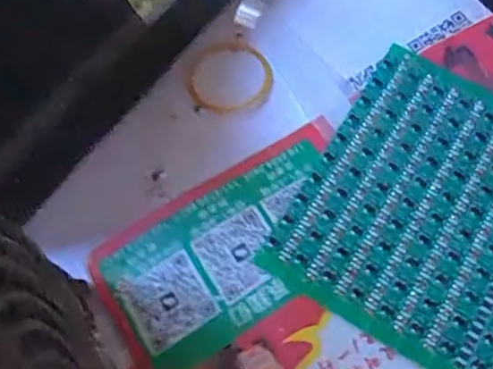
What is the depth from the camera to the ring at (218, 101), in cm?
22.6
